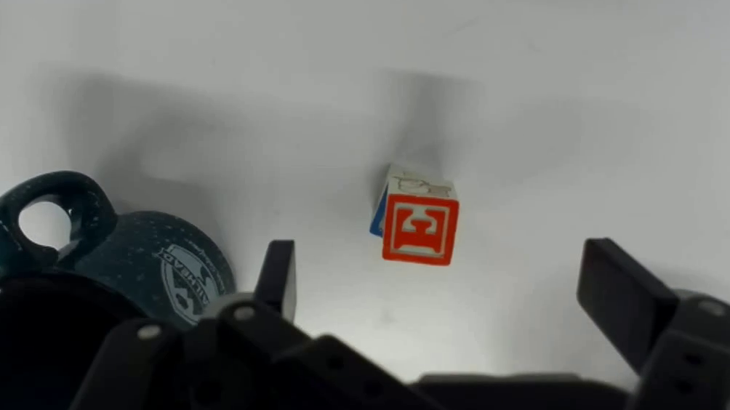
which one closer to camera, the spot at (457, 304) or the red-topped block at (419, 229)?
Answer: red-topped block at (419, 229)
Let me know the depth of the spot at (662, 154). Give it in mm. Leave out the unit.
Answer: 268
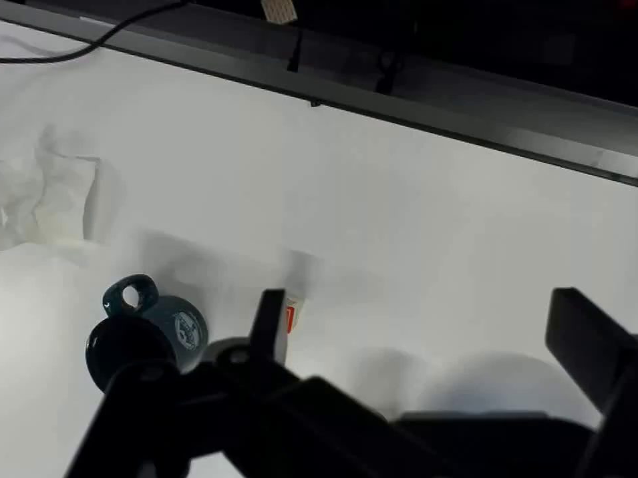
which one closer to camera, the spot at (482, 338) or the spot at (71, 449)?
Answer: spot at (482, 338)
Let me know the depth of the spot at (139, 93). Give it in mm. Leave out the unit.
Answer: 565
